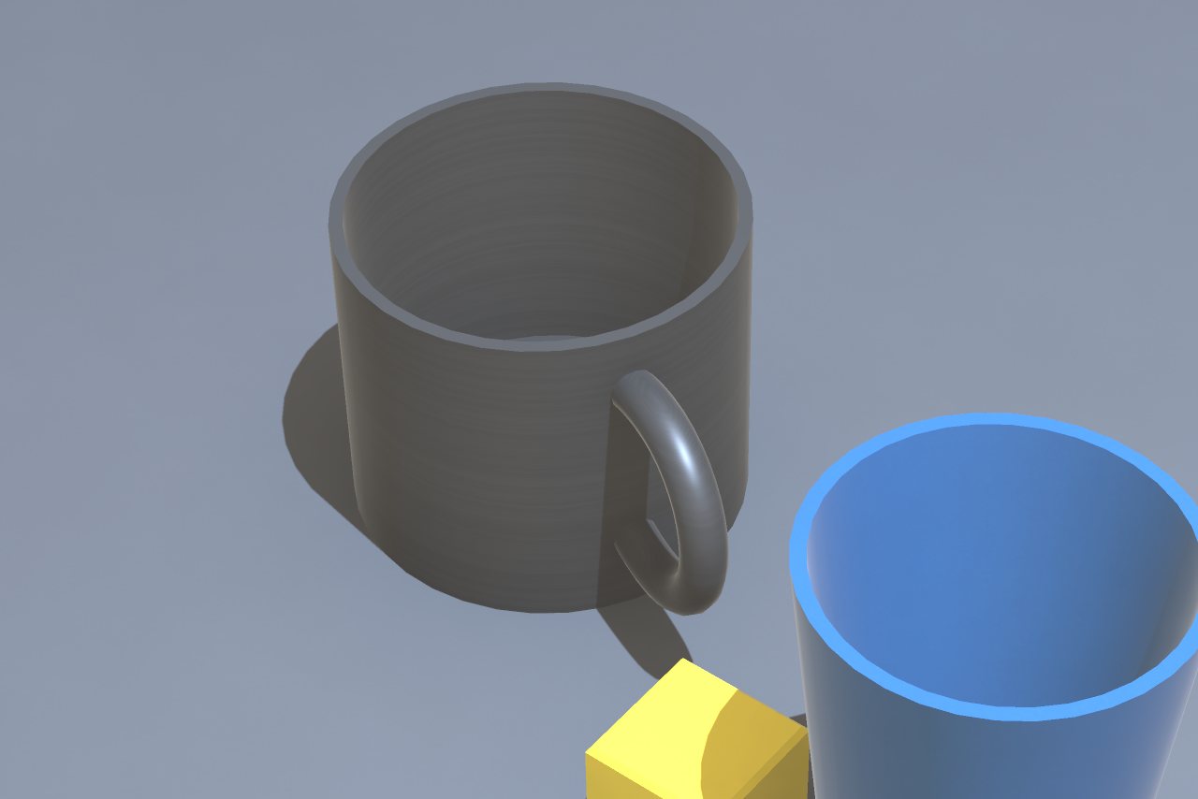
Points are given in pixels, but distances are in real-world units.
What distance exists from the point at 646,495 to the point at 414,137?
0.095m

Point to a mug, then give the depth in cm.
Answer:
[559, 422], 62.7 cm

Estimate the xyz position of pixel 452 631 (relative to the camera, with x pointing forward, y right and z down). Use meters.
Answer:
(0.661, -0.031, 0.050)

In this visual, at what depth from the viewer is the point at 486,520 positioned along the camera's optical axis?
2.127 ft

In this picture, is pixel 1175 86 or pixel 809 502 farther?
pixel 1175 86

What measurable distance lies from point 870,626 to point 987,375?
163 mm

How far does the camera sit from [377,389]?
2.109 ft

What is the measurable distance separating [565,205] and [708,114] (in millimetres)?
106

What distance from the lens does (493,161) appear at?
0.688 meters

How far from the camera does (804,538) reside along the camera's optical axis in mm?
529

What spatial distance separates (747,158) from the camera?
780 mm

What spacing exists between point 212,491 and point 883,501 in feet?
0.649

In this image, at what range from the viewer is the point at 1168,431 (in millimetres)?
703

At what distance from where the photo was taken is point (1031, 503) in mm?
558

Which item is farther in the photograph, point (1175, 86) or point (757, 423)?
point (1175, 86)

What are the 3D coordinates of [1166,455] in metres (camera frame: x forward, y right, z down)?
(0.698, 0.128, 0.013)

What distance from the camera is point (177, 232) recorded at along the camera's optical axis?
76.2 cm
